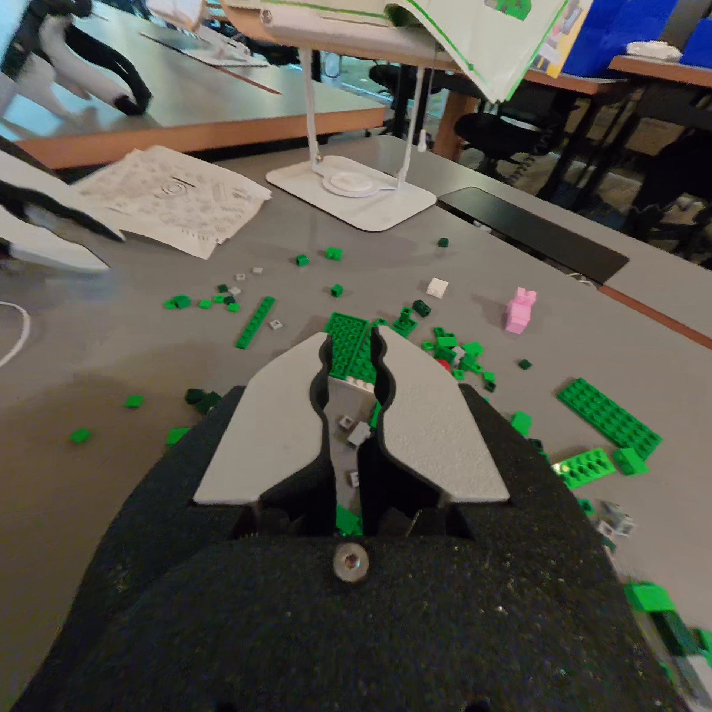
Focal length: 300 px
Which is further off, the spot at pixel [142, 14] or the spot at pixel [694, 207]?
The spot at pixel [142, 14] is more distant.
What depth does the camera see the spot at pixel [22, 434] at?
Around 18.5 cm.
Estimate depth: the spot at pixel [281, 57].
Roughly 339.4 cm.
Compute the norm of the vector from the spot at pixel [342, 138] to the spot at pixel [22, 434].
approx 69.0 cm
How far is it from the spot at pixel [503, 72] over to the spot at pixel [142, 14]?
approx 561.2 cm
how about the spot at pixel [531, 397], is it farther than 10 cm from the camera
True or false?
True
